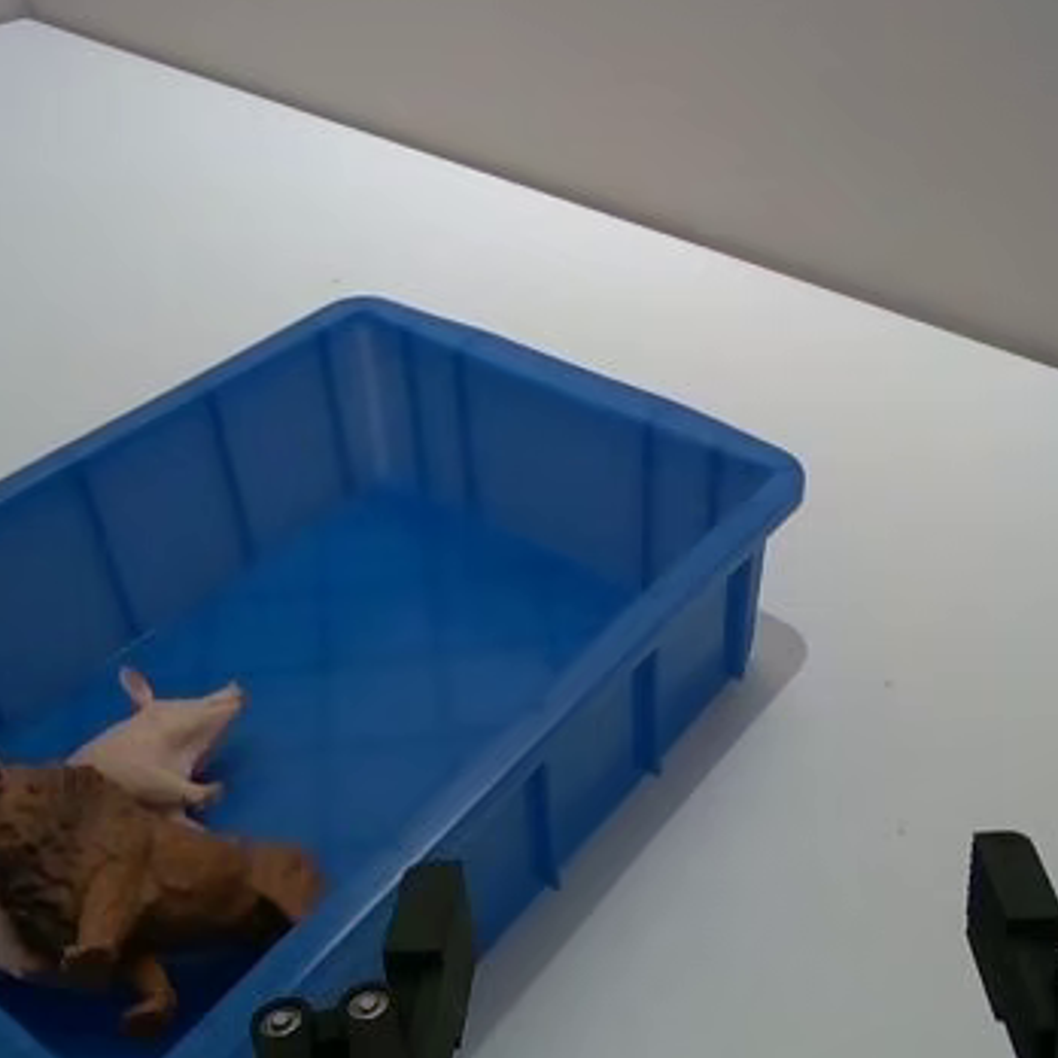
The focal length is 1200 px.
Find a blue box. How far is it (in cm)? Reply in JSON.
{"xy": [469, 560], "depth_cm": 41.0}
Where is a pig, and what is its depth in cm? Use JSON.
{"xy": [153, 755], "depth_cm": 31.0}
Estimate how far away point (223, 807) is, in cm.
32.9
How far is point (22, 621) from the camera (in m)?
0.331
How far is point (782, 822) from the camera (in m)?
0.333
